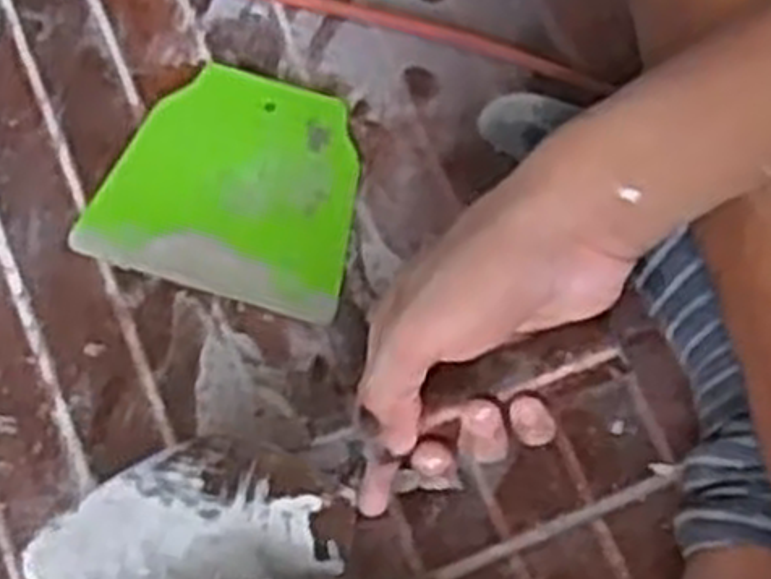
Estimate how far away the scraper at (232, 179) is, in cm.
59.7
